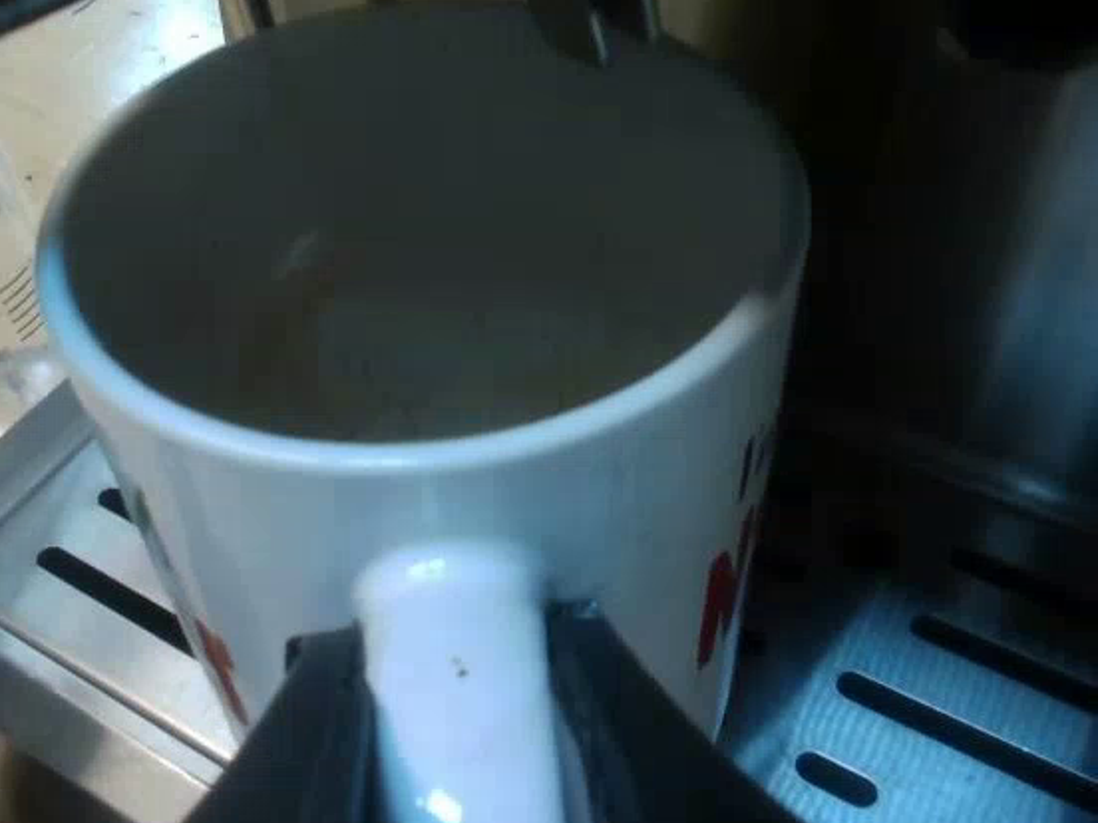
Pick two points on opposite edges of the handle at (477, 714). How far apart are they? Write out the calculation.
Real size ~ 1.5 cm
Endpoints: (377, 724), (553, 707)
Size in pixels = sqrt((553 - 377)**2 + (724 - 707)**2) = 177 px
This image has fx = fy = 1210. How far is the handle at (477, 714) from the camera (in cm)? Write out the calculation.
Depth = focal length * real size / size in pixels = 1210 * 1.5 / 177 = 10.3 cm
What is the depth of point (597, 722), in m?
0.09
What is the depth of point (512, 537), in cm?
12.2
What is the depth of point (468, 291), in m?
0.19
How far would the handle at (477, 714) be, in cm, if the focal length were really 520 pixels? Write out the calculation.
Depth = focal length * real size / size in pixels = 520 * 1.5 / 177 = 4.4 cm
